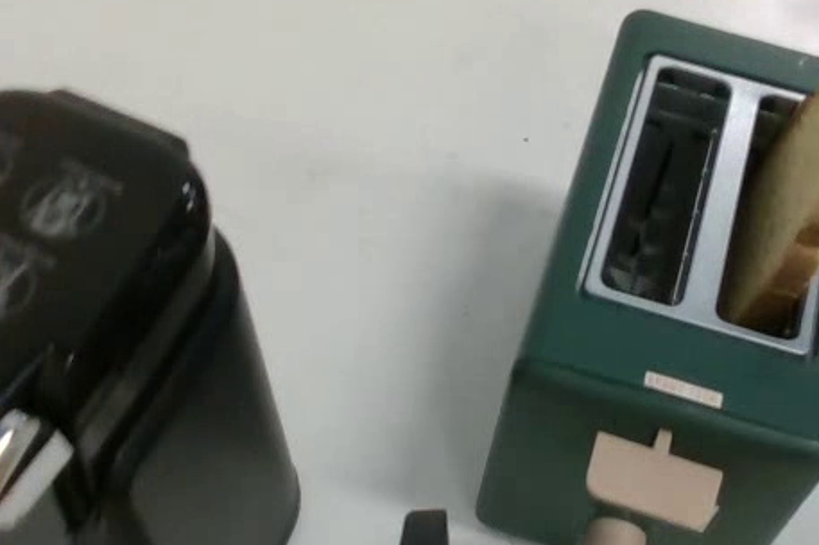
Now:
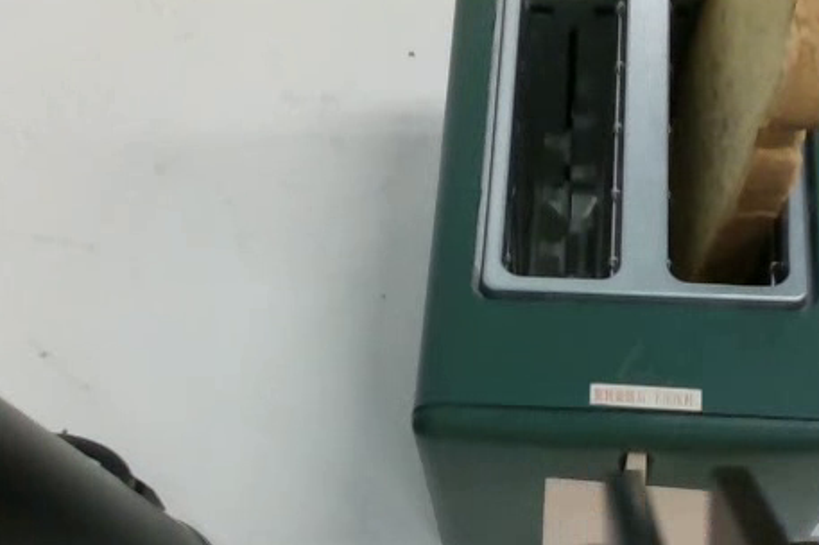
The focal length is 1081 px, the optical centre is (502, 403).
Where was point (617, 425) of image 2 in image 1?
[658, 404]
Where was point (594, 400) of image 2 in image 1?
[647, 382]
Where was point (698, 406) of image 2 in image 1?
[718, 404]
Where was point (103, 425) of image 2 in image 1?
hidden
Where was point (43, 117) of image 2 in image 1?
[224, 113]
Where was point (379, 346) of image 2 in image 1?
[453, 349]
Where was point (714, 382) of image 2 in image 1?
[733, 392]
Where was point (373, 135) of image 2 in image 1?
[482, 192]
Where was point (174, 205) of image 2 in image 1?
[314, 205]
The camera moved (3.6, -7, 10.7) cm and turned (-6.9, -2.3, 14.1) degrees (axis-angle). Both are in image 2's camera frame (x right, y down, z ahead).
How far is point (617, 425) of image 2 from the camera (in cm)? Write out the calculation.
In image 1: (658, 404)
Lens distortion: small
Corrected for the turn = (658, 404) rotated by (6.9, 2.3, -14.1) degrees = (683, 230)
Shift in y = 230 − 425 = -195 px
Pixels from centre = 230 − 403 = -173 px
Depth = (focal length × move down − pixels from centre × move ahead) ÷ shift = (1081 × (-7) − (-173) × 10.7) ÷ (-195) = (-7567 − (-1851.1)) ÷ (-195) = -5715.9 ÷ (-195) = 29.3 cm
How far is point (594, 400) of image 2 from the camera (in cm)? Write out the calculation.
In image 1: (647, 382)
Lens distortion: small
Corrected for the turn = (647, 382) rotated by (6.9, 2.3, -14.1) degrees = (667, 211)
Shift in y = 211 − 400 = -189 px
Pixels from centre = 211 − 403 = -192 px
Depth = (focal length × move down − pixels from centre × move ahead) ÷ shift = (1081 × (-7) − (-192) × 10.7) ÷ (-189) = (-7567 − (-2054.4)) ÷ (-189) = -5512.6 ÷ (-189) = 29.2 cm
